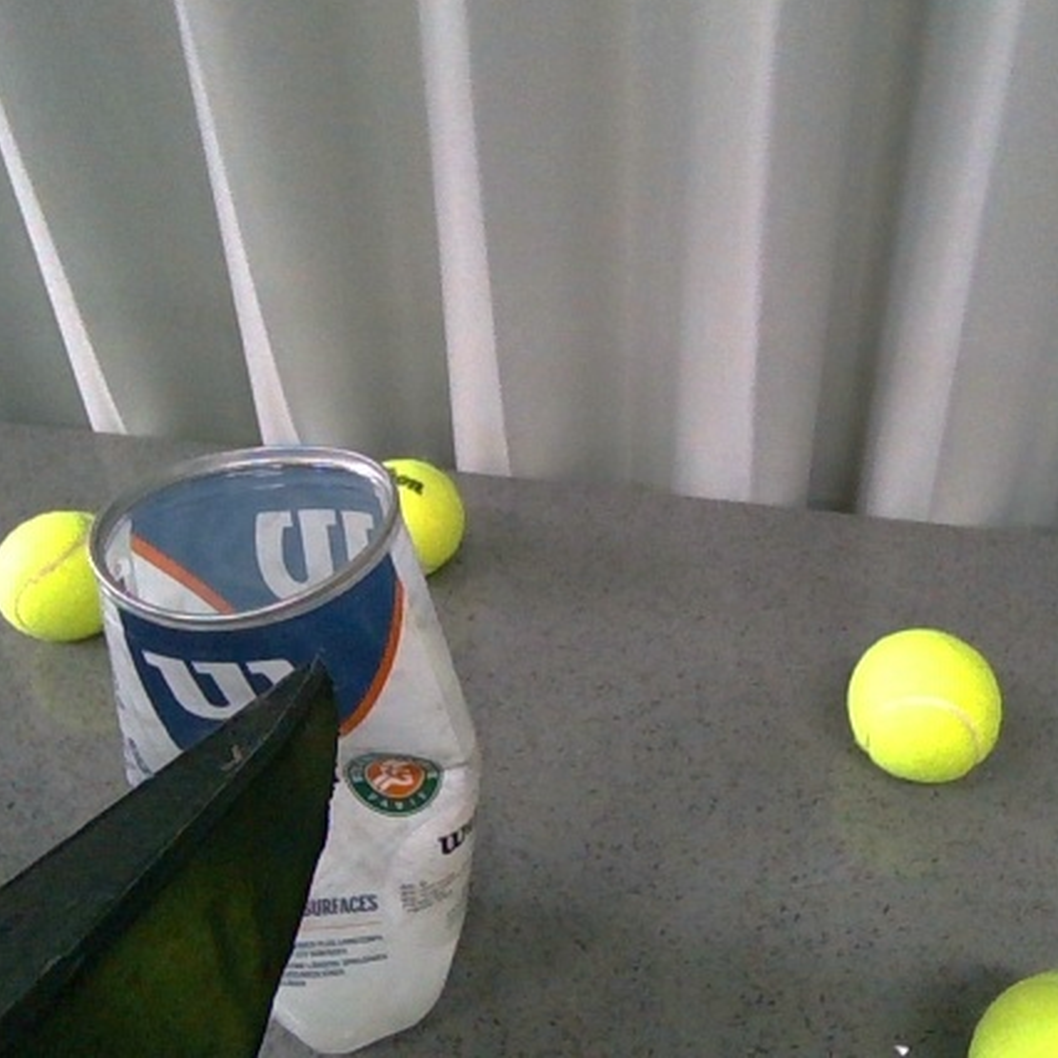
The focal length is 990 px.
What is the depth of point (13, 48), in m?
0.558
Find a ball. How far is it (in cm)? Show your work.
Pixel: (925, 704)
Edges: (845, 706), (1004, 706)
Apparent size = 1004 - 845 = 159 px
Physical size ≈ 6.9 cm
Depth = focal length · physical size / apparent size = 990 · 6.9 / 159 = 43.0 cm
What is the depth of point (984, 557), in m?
0.616
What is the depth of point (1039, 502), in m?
0.663
